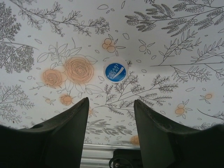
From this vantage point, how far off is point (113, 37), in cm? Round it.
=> 16cm
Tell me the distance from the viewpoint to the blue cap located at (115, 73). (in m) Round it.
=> 0.16m
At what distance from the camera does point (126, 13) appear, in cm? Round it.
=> 14cm
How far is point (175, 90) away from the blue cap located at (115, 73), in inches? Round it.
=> 3in
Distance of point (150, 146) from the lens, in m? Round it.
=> 0.08m
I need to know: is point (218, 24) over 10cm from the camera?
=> Yes
